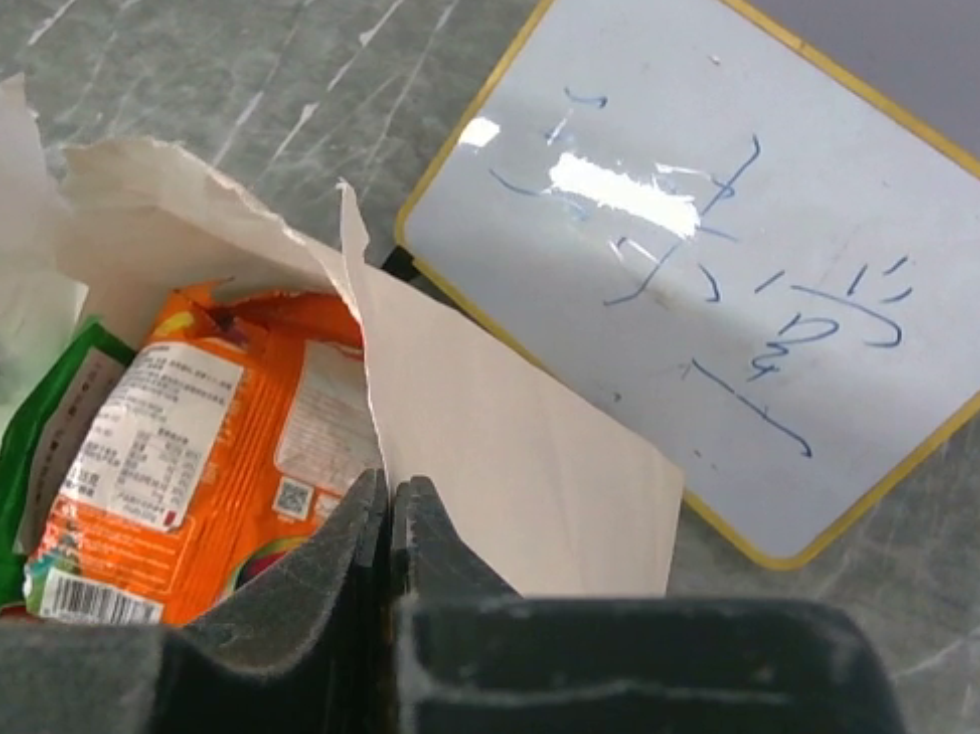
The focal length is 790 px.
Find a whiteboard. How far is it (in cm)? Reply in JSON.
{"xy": [735, 258], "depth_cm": 40.4}
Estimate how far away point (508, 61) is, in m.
0.437
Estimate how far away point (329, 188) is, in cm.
53.6
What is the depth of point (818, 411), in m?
0.398
